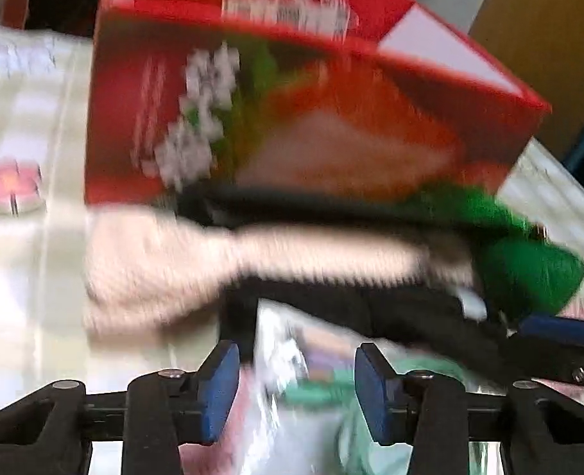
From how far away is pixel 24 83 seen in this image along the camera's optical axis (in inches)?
13.70

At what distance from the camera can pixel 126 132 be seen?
0.795 ft

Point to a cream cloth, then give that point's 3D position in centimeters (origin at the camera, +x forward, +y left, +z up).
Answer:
(174, 267), at (20.1, 5.1, -1.3)

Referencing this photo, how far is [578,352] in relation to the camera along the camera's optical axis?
16.6cm

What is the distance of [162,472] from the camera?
64 millimetres

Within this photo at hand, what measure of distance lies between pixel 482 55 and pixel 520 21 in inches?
18.86

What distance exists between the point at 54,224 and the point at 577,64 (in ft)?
2.95

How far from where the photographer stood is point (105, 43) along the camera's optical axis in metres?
0.20

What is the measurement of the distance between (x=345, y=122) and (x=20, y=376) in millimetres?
220

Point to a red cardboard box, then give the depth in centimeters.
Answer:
(303, 106), 25.9 centimeters

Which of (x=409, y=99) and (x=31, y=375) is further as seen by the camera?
(x=409, y=99)

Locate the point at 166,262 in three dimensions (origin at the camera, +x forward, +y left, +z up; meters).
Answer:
(0.201, 0.054, -0.011)

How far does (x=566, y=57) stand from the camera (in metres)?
0.74

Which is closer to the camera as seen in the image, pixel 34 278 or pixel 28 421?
pixel 28 421

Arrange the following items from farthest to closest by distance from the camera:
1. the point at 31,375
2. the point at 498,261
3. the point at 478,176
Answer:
1. the point at 478,176
2. the point at 498,261
3. the point at 31,375

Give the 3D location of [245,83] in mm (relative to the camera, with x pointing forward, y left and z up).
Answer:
(241, 24, 80)

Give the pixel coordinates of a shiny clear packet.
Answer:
[296,382]

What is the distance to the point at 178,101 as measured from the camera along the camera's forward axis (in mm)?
238

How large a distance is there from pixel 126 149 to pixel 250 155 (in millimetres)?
72

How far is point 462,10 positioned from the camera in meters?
0.88
